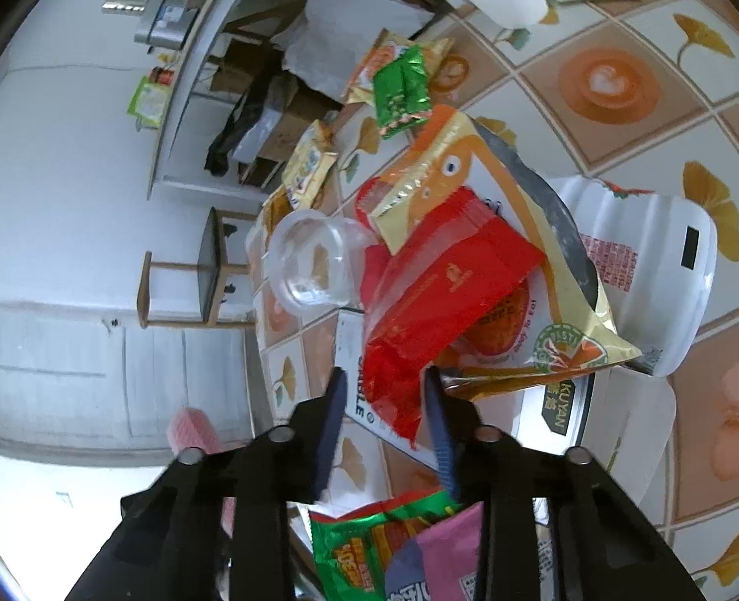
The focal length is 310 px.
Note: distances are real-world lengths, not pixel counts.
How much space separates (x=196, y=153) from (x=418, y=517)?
2003 mm

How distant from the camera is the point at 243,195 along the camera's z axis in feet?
3.987

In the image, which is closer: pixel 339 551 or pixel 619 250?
pixel 619 250

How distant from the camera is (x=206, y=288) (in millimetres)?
1123

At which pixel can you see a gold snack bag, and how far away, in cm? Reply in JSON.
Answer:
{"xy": [546, 266], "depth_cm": 7.3}

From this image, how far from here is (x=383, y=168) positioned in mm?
248

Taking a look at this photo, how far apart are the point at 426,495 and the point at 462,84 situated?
291 mm

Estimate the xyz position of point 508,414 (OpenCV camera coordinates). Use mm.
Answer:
(76, 63, 146)

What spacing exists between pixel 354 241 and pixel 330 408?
13.3 centimetres

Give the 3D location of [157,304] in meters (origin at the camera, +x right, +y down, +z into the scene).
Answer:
(-1.155, 0.019, 1.369)

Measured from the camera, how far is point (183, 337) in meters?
1.638

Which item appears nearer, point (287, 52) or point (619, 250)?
point (619, 250)

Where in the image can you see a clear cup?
(308, 264)

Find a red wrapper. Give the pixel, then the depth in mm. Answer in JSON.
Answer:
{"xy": [442, 294], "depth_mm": 88}

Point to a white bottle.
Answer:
(660, 274)

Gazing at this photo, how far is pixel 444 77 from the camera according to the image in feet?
0.653

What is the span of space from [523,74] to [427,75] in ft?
0.267

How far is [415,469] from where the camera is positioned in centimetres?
19.5

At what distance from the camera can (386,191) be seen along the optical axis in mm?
134

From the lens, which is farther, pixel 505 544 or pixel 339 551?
pixel 339 551

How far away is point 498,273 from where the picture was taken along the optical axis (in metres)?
0.078
